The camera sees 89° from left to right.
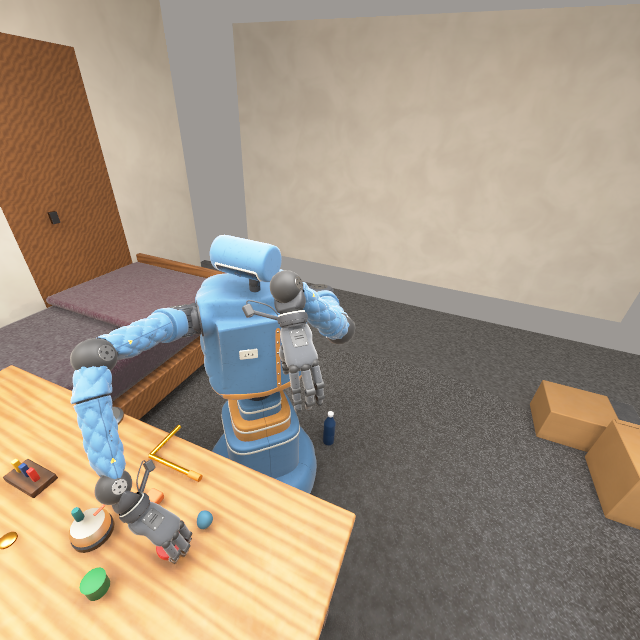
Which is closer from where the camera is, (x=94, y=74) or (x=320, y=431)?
(x=320, y=431)

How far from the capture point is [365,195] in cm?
385.5

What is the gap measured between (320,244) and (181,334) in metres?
3.56

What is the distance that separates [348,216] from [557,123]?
2.17 metres

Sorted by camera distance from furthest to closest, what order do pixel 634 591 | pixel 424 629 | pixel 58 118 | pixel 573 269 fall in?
1. pixel 573 269
2. pixel 58 118
3. pixel 634 591
4. pixel 424 629

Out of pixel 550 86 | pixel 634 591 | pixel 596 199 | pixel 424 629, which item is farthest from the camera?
pixel 596 199

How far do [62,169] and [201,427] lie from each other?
2045mm

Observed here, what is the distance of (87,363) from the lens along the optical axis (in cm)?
73.8

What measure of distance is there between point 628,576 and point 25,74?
418.8 cm

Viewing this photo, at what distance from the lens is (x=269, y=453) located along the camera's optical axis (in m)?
1.47

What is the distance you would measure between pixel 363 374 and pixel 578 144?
9.393ft

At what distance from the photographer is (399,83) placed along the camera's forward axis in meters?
3.22

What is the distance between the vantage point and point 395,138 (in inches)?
136.17

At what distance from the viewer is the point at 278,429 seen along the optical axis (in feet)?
4.83

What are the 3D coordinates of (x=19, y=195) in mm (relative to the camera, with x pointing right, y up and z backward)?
(-1934, 801, -2086)

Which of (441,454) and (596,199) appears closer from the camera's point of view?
(441,454)

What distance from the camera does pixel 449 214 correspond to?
3.61 meters

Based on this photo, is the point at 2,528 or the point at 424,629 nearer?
the point at 2,528

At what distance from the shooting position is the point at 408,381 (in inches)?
99.37

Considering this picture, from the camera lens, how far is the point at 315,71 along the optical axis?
3447mm

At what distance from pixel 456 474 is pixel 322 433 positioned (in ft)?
2.67

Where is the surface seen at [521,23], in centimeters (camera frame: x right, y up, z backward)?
(168.8, 248.3, -271.5)

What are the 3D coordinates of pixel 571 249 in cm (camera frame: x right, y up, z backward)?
(258.4, 72.4, -333.1)
